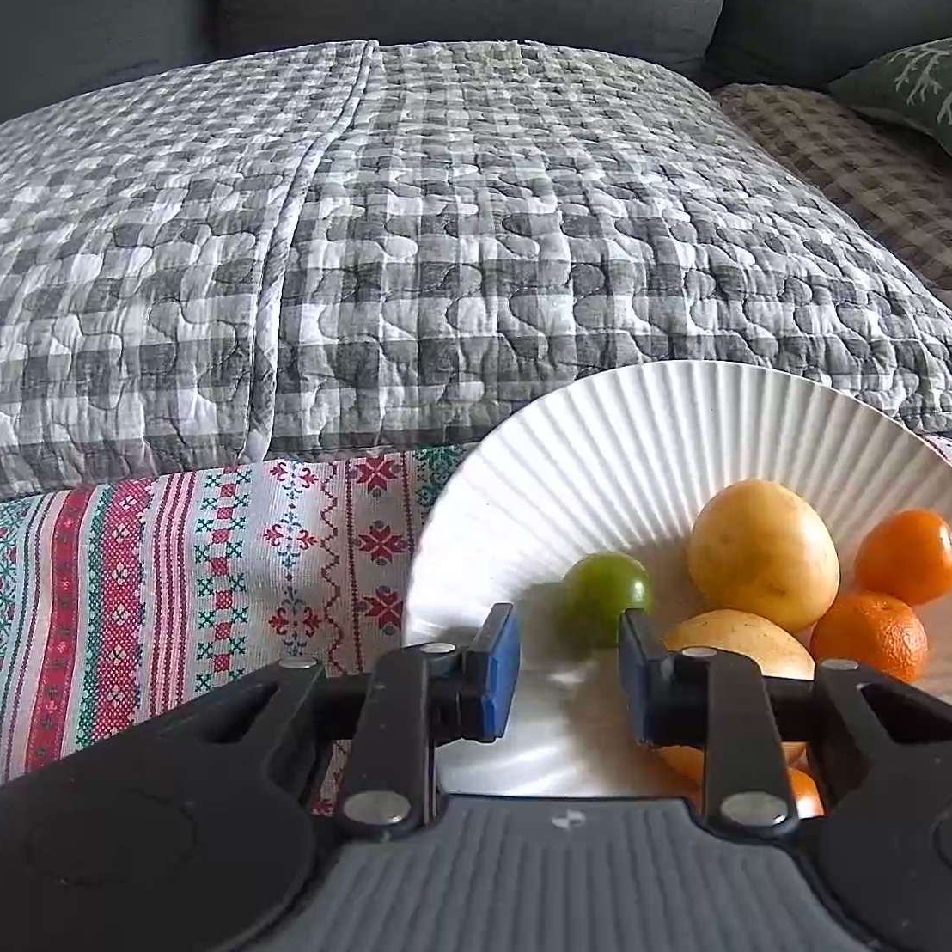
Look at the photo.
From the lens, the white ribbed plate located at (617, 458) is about 8.4in away.
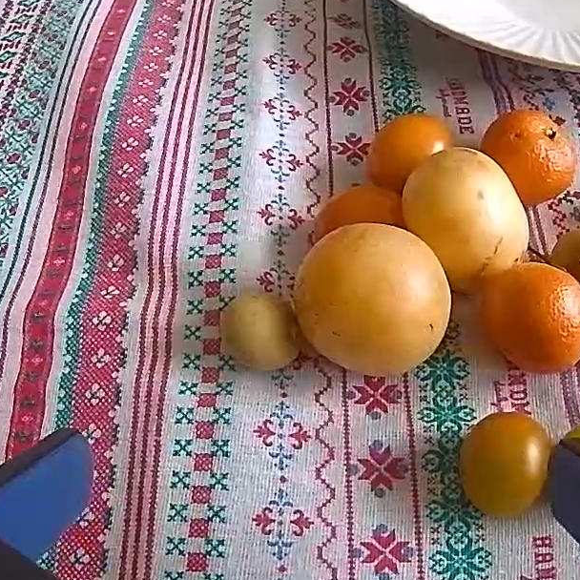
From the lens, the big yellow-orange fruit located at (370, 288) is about 8.4in away.
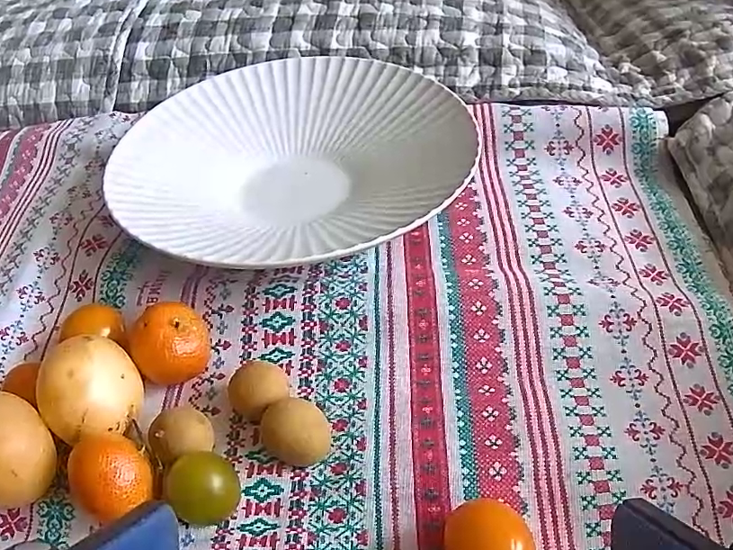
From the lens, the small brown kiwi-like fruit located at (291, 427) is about 10.2in away.
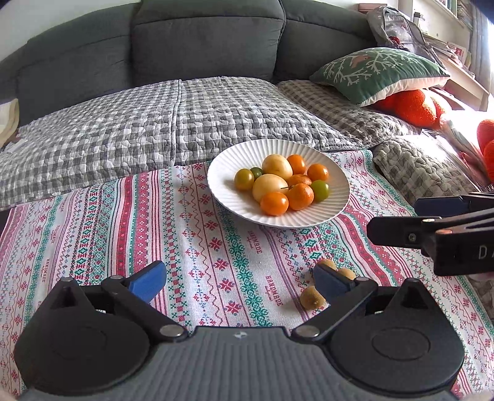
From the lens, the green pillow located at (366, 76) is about 17.9in away.
